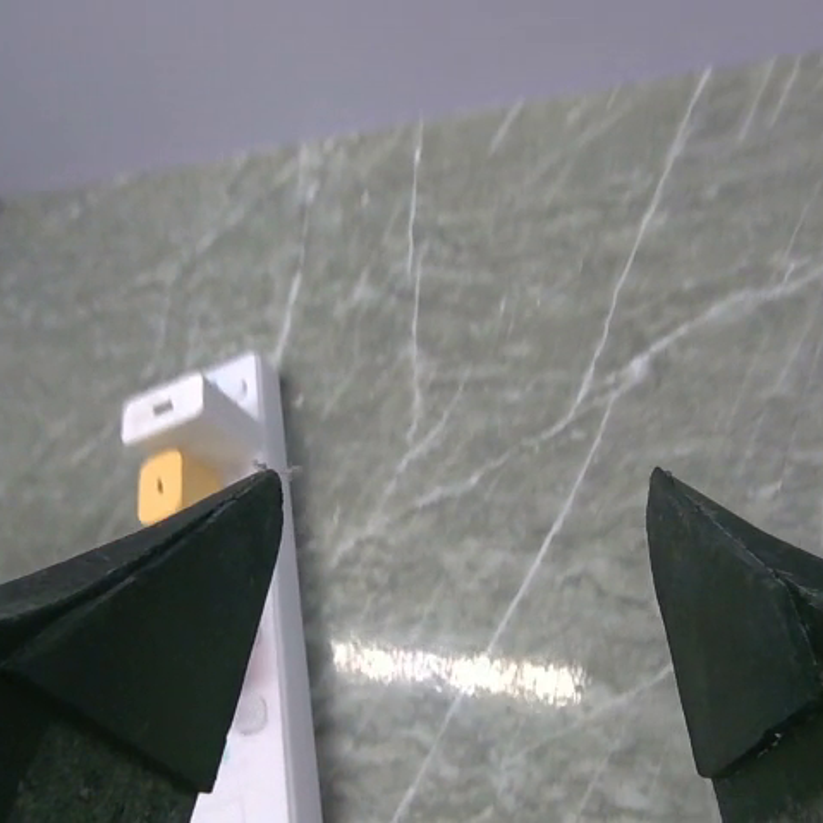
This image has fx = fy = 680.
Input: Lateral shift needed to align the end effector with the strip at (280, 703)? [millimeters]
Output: 95 millimeters to the left
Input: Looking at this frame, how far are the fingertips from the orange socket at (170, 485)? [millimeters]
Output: 280 millimeters
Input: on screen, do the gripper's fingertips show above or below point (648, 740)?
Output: above
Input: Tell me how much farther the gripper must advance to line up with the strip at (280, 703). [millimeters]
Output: 18 millimeters
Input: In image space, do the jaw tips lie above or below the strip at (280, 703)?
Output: above
